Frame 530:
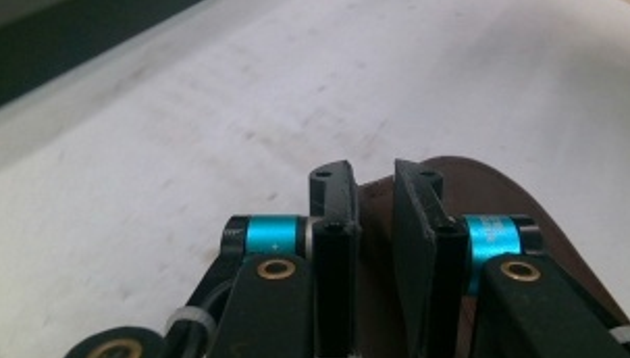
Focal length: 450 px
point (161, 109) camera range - 183 mm
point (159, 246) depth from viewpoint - 146 mm
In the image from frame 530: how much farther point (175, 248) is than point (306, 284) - 79 mm
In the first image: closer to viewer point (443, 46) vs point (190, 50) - Point (190, 50)
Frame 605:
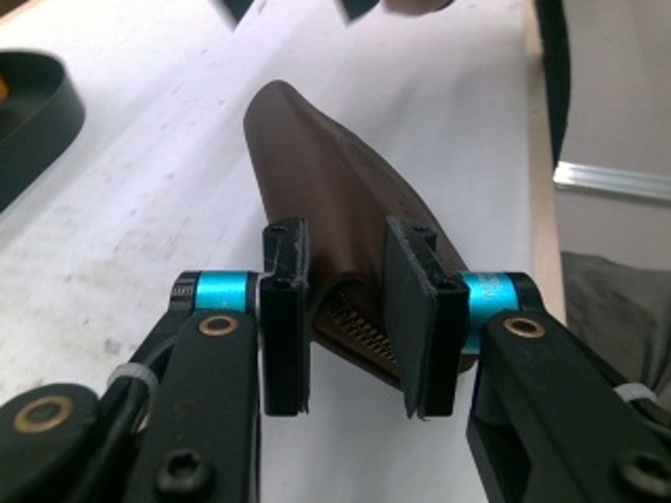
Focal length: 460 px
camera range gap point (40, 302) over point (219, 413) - 146 mm
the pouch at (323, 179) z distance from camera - 136 mm
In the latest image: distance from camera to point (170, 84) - 328 mm
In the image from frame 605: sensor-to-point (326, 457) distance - 152 mm
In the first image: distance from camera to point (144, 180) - 160 mm
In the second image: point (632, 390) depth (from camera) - 66 mm
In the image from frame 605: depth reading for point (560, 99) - 313 mm
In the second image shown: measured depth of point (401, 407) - 161 mm
